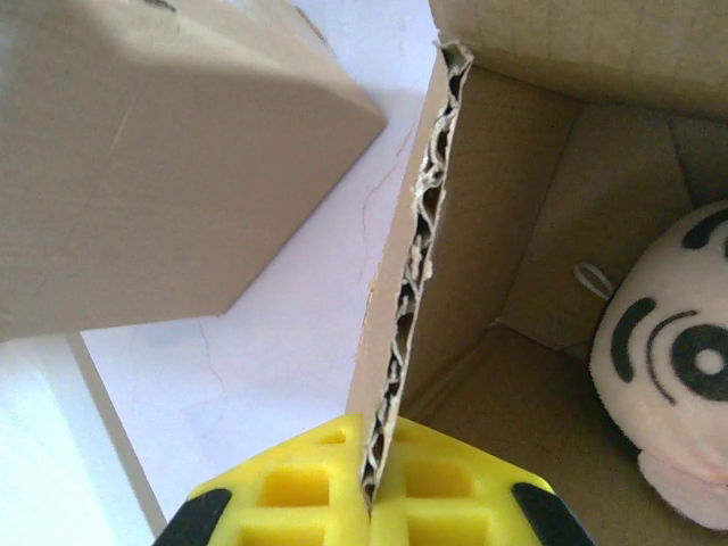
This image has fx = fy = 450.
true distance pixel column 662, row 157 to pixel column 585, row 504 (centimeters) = 16.8
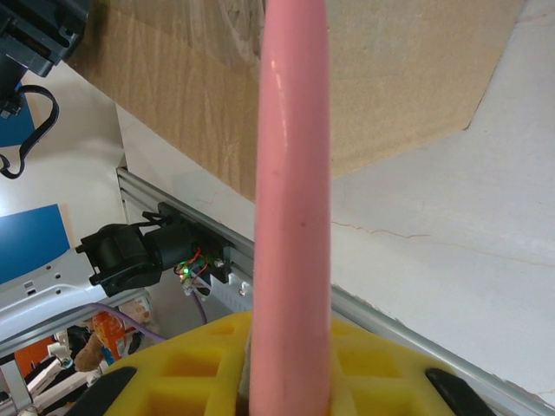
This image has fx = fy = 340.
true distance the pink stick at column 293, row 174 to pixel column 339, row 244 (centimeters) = 25.9
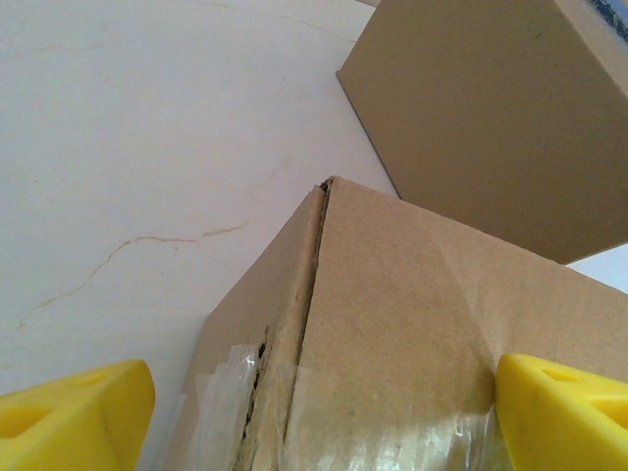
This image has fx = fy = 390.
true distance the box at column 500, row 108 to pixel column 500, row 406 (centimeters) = 19.9
